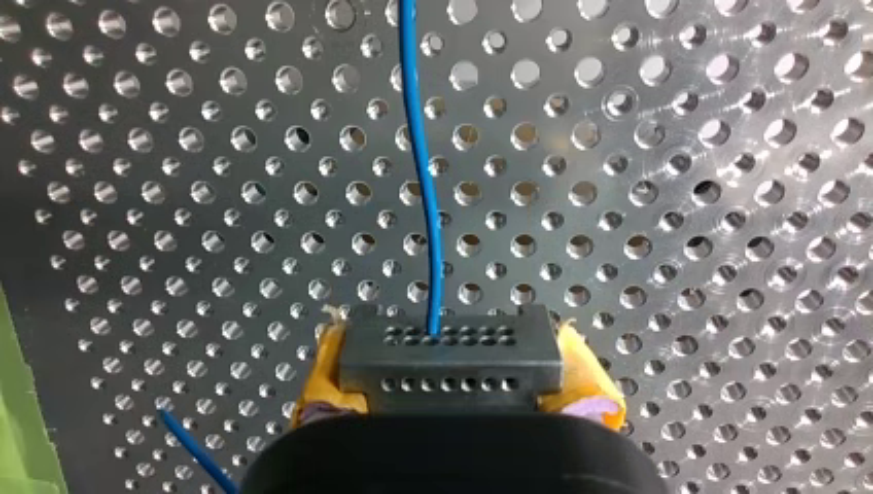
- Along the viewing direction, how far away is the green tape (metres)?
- 0.309 m.
